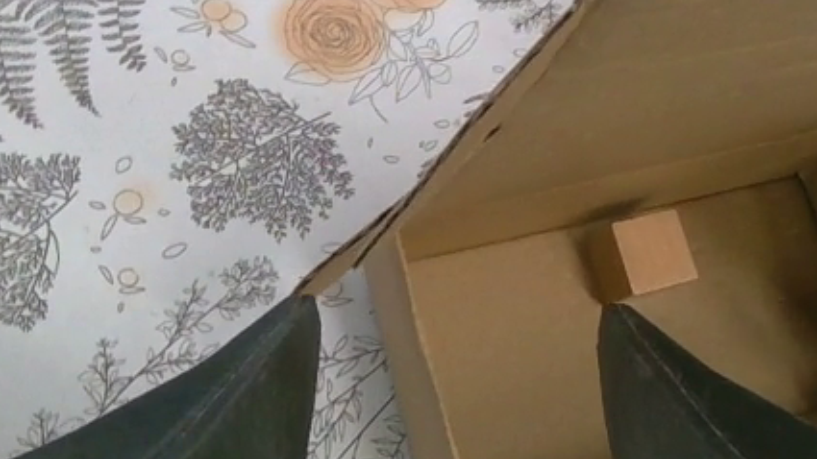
To avoid the box at [773, 73], the gripper should sidestep left.
Camera depth of the box at [773, 73] relative to the small wooden block at [637, 246]: closer.
To sit at the horizontal centre of the frame, the small wooden block at [637, 246] should move left.
Along the image's vertical axis, the small wooden block at [637, 246] is displaced from the box at [773, 73] in this direction: down.
